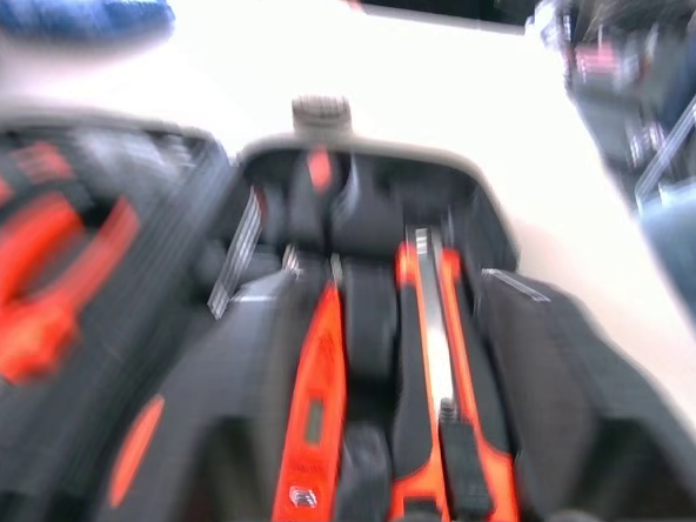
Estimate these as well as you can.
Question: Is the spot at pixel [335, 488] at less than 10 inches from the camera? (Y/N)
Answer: Y

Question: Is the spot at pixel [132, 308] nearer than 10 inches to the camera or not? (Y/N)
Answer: Y

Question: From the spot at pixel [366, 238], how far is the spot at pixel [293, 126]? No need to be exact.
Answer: Roughly 8 inches

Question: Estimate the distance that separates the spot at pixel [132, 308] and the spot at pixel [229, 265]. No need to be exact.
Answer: Roughly 2 inches

